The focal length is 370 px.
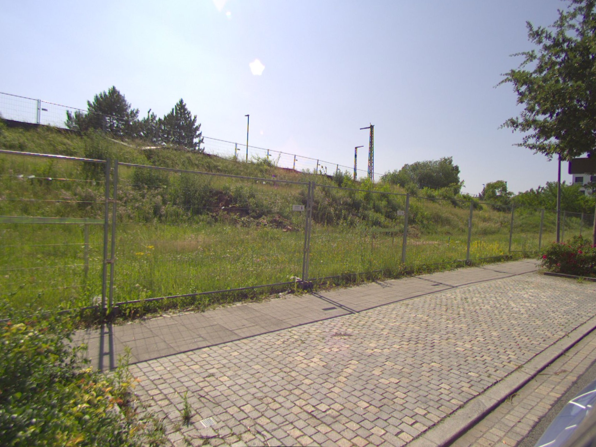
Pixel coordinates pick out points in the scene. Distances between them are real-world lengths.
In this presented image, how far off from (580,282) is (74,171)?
1632 cm

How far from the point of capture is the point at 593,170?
12122 mm

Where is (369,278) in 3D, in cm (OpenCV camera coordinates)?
(161, 119, 842)

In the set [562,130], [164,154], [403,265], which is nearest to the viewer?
[403,265]

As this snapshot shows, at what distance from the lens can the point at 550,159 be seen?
1265 cm

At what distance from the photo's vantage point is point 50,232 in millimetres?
8882

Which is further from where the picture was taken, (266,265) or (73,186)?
(73,186)

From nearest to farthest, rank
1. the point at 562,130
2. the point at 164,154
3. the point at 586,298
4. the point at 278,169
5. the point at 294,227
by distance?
the point at 586,298 < the point at 562,130 < the point at 294,227 < the point at 164,154 < the point at 278,169

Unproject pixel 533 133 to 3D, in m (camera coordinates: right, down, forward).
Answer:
(7.10, -2.63, 11.41)

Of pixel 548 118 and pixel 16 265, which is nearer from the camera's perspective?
pixel 16 265

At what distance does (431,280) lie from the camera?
8.60m

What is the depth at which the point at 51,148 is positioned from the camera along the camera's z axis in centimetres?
1881

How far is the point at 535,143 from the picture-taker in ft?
41.7

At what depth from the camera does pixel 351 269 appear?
805cm

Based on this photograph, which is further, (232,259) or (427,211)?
(427,211)

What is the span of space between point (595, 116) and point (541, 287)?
16.6 feet

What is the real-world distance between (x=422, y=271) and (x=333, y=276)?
331cm

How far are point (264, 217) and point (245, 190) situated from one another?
256 cm

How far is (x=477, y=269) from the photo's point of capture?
1077 centimetres

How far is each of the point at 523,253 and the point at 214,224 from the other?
1259 cm

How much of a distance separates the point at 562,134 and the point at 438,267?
538cm

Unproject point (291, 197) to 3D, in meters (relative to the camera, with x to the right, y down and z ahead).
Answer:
(-0.44, -1.52, 22.15)

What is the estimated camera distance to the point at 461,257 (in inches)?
488
